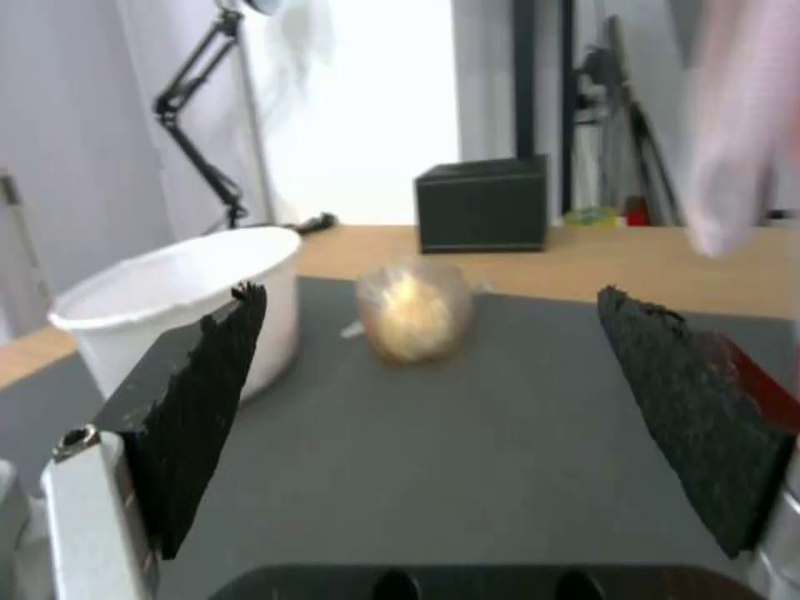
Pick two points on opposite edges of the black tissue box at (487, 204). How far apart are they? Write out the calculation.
Real size: about 19.8 cm
Endpoints: (416, 207), (546, 203)
Size in pixels = sqrt((546 - 416)^2 + (207 - 203)^2) = 130 px
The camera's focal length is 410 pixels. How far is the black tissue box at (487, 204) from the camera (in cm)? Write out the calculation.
Depth = focal length * real size / size in pixels = 410 * 19.8 / 130 = 62.4 cm
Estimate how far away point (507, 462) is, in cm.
29.0
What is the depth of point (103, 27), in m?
1.03
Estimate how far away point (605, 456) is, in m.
0.28
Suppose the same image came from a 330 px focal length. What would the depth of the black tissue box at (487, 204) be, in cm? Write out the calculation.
Depth = focal length * real size / size in pixels = 330 * 19.8 / 130 = 50.3 cm
